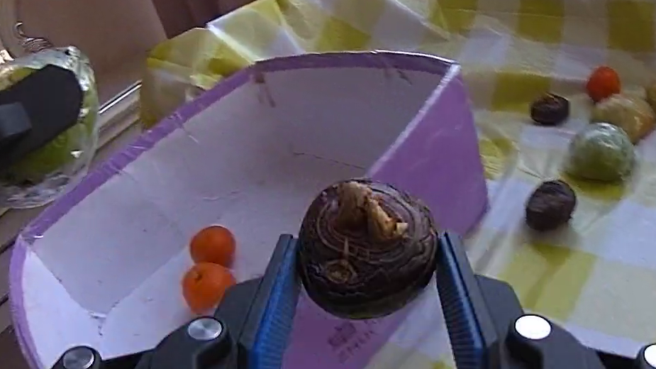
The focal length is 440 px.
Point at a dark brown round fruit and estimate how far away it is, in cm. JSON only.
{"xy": [366, 257], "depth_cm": 10.5}
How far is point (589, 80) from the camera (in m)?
0.408
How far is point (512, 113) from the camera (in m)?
0.445
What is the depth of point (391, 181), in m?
0.225
